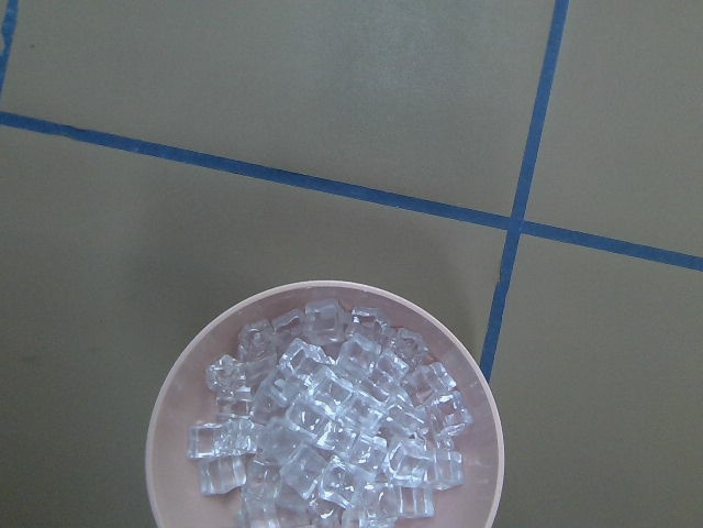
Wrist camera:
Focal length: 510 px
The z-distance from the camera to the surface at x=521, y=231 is 39 centimetres.
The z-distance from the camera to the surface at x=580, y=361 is 39 centimetres.
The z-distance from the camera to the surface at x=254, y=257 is 38 centimetres.
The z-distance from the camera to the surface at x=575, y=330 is 39 centimetres.
